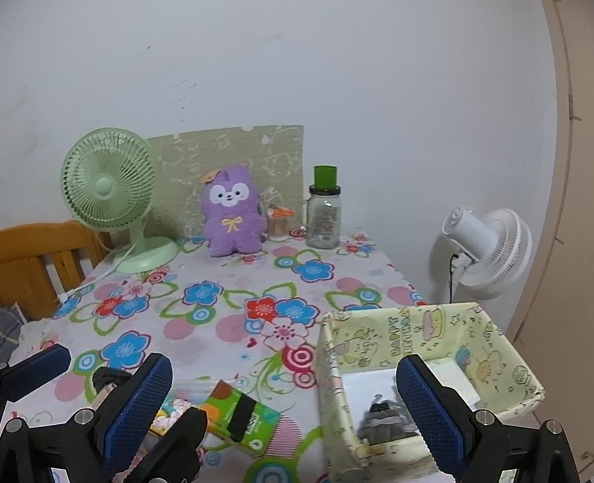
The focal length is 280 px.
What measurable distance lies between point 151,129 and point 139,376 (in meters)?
0.707

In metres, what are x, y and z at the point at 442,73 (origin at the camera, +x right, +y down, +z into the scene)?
(0.430, -0.509, 0.652)

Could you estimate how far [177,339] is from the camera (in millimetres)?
368

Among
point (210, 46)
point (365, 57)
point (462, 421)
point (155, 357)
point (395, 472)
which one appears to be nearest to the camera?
point (462, 421)

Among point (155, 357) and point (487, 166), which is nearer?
point (155, 357)

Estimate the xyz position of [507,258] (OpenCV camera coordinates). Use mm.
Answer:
(555, 23, 598)

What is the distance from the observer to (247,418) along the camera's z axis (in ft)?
0.738

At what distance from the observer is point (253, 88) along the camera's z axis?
2.051 feet

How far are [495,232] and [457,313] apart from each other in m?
0.566

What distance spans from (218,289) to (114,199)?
27.0cm

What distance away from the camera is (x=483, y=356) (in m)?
0.246

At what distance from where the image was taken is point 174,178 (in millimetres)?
677

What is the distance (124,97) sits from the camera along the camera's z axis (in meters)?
0.566

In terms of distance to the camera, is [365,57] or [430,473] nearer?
[430,473]

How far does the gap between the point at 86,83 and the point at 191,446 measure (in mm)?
855

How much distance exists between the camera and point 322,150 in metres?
0.712

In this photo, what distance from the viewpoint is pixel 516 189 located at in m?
0.824

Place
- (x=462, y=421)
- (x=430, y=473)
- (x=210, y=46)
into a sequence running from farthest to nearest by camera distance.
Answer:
(x=210, y=46) > (x=430, y=473) > (x=462, y=421)

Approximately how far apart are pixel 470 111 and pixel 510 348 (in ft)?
2.586

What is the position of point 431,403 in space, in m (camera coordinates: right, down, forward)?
(0.045, 0.051, 0.074)

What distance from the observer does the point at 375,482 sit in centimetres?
15.5

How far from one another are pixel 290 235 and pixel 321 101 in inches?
14.29
